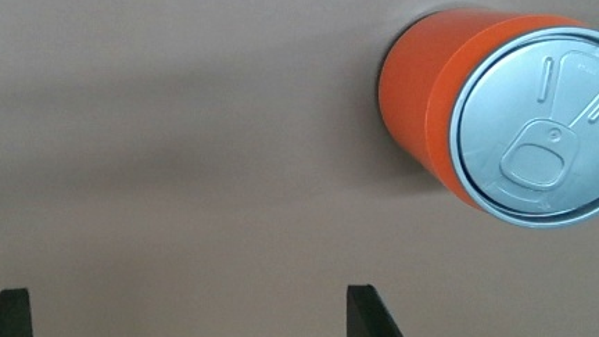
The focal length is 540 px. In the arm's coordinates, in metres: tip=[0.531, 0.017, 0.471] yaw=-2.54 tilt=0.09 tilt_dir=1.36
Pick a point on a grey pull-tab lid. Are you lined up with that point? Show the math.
Grey pull-tab lid: pixel (556, 125)
Going straight down, the gripper lands at: (238, 77)
Offset right in the picture ≈ 0.260 m
Offset up in the picture ≈ -0.014 m
Picture right, in the arm's axes = (cos(yaw), sin(yaw)) = (cos(-2.54), sin(-2.54)) = (-0.824, -0.566)
Picture up, in the arm's axes = (-sin(yaw), cos(yaw)) = (0.566, -0.824)
Move = offset right * picture right + offset up * picture up = 0.260 * (-0.824, -0.566) + (-0.014) * (0.566, -0.824) = (-0.222, -0.136) m
Goal = tip + move = (0.531, 0.017) + (-0.222, -0.136) = (0.309, -0.119) m
Distance to move = sqrt((-0.222)^2 + (-0.136)^2) = 0.260 m
Lined up (within 0.02 m)? 0.260 >= 0.02, so no
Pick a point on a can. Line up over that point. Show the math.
Can: pixel (531, 111)
Going straight down, the gripper lands at: (238, 77)
Offset right in the picture ≈ 0.239 m
Offset up in the picture ≈ -0.002 m
Picture right, in the arm's axes = (cos(yaw), sin(yaw)) = (cos(-2.54), sin(-2.54)) = (-0.824, -0.566)
Picture up, in the arm's axes = (-sin(yaw), cos(yaw)) = (0.566, -0.824)
Move = offset right * picture right + offset up * picture up = 0.239 * (-0.824, -0.566) + (-0.002) * (0.566, -0.824) = (-0.198, -0.134) m
Goal = tip + move = (0.531, 0.017) + (-0.198, -0.134) = (0.333, -0.117) m
Distance to move = sqrt((-0.198)^2 + (-0.134)^2) = 0.239 m
Lined up already (within 0.02 m)? 0.239 >= 0.02, so no
